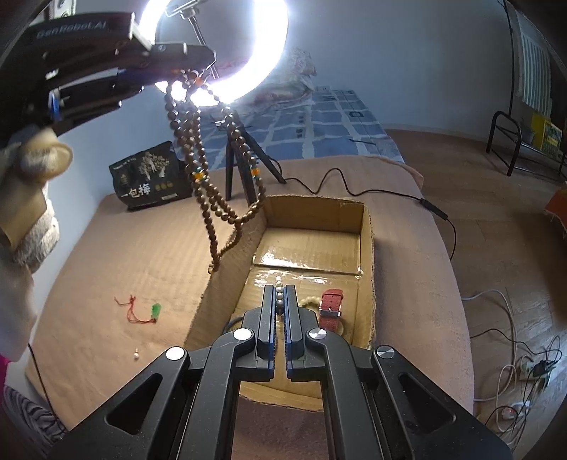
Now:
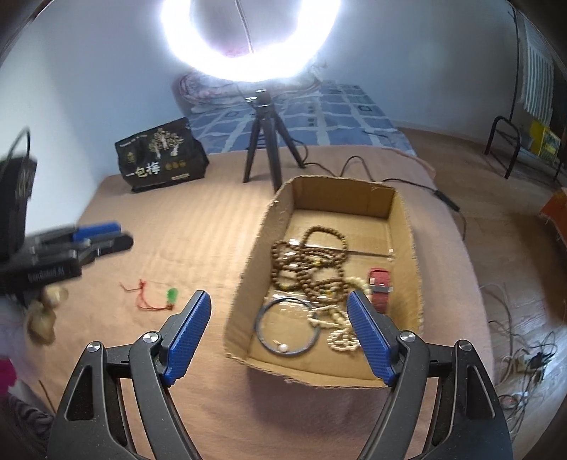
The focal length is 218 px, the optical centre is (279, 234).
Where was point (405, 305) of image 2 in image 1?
[361, 329]
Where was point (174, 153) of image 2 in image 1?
[162, 175]
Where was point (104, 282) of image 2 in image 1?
[102, 297]
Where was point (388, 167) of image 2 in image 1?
[371, 177]
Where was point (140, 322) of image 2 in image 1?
[130, 333]
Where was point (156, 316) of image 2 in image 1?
[142, 328]
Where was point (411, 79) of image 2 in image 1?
[406, 79]
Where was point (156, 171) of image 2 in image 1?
[147, 191]
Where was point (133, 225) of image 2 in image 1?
[127, 244]
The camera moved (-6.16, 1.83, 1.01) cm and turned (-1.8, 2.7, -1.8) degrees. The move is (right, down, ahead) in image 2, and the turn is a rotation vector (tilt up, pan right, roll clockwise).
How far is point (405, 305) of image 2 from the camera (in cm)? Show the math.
Same point in image 1: (361, 329)
Lens distortion: too large to triangulate
Depth by eye: about 19.5 cm
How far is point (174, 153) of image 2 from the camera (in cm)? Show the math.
Same point in image 1: (162, 175)
Lens distortion: too large to triangulate
Depth by eye: about 43.9 cm
